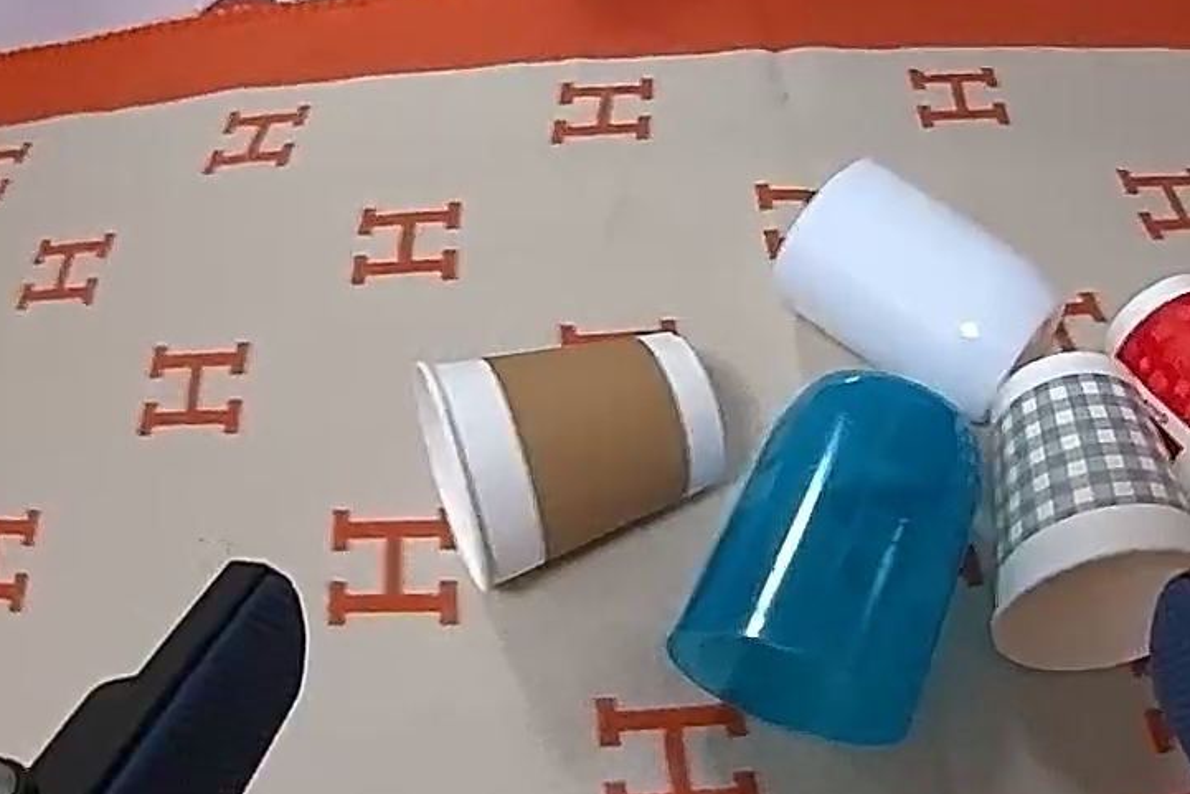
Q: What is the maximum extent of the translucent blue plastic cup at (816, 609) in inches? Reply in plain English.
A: The longest measurement of the translucent blue plastic cup at (816, 609) is around 4.4 in.
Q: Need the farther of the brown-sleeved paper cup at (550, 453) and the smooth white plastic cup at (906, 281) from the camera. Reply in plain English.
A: Ranking the brown-sleeved paper cup at (550, 453) and the smooth white plastic cup at (906, 281) by depth, the farther comes out as the smooth white plastic cup.
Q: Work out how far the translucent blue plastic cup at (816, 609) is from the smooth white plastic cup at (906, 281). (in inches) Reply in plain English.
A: The translucent blue plastic cup at (816, 609) and the smooth white plastic cup at (906, 281) are 5.0 in apart.
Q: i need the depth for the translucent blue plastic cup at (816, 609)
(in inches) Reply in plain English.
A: The z-distance from the camera to the translucent blue plastic cup at (816, 609) is 10.4 in.
